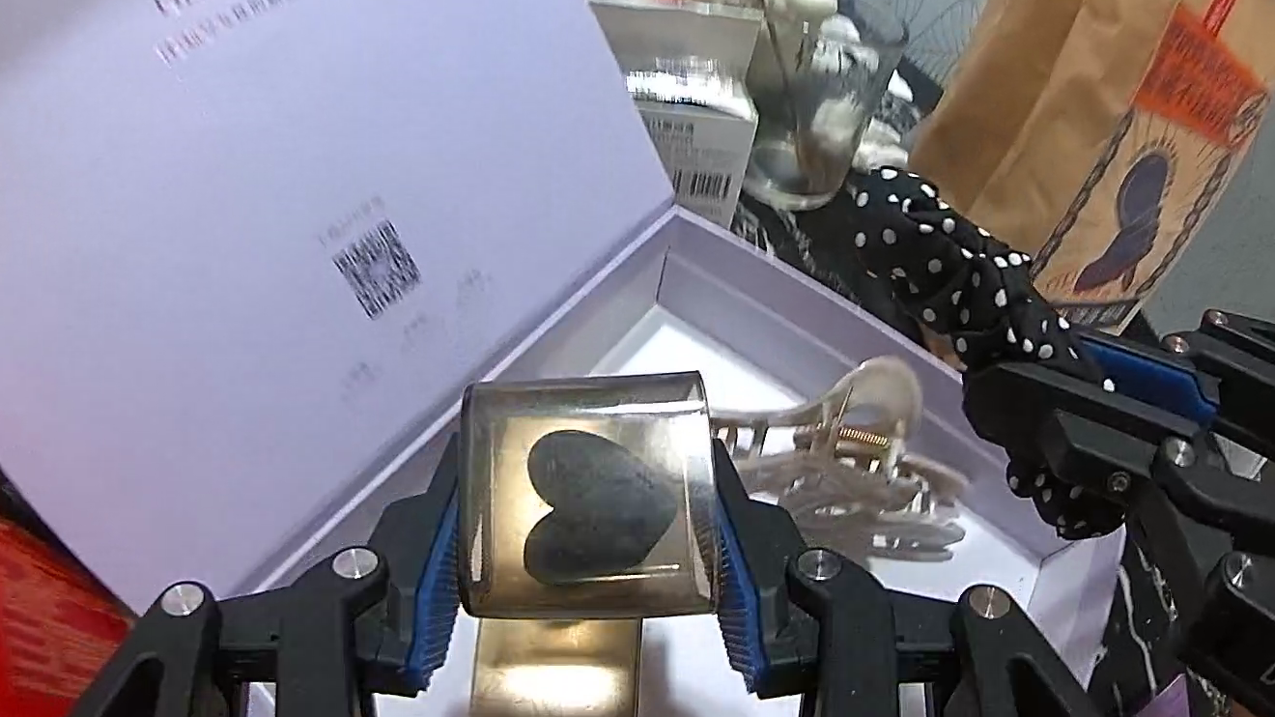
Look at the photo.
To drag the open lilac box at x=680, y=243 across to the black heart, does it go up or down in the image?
Down.
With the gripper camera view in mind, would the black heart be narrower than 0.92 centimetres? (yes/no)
No.
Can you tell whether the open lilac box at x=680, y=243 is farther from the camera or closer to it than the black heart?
Farther.
